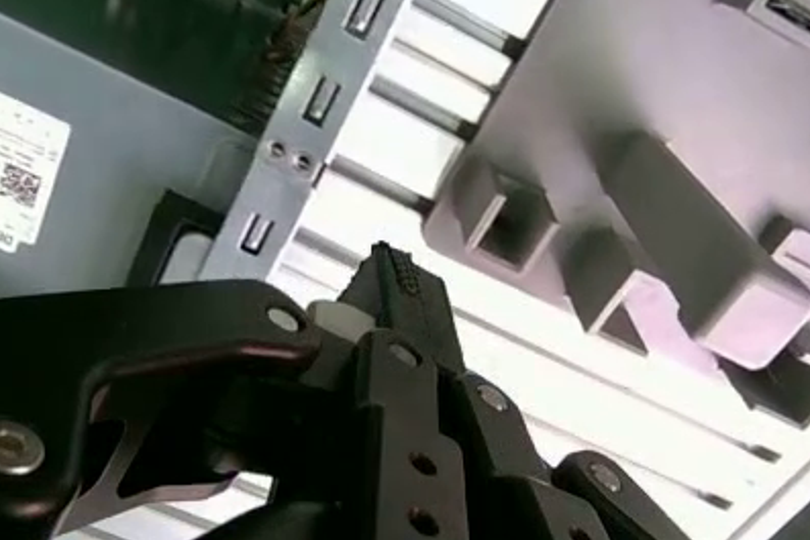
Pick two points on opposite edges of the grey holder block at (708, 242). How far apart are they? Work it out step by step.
Actual size: about 2.9 cm
Endpoints: (668, 283), (733, 219)
Size in the image = sqrt((733 - 668)^2 + (283 - 219)^2) = 91 px
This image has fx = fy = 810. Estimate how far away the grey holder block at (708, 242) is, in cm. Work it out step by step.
Distance = focal length * actual size / size in the image = 810 * 2.9 / 91 = 25.8 cm
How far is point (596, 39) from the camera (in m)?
0.329
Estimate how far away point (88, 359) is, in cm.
9.2
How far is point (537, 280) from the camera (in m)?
0.388
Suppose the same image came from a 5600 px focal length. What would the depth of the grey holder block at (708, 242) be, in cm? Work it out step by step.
Distance = focal length * actual size / size in the image = 5600 * 2.9 / 91 = 178.5 cm
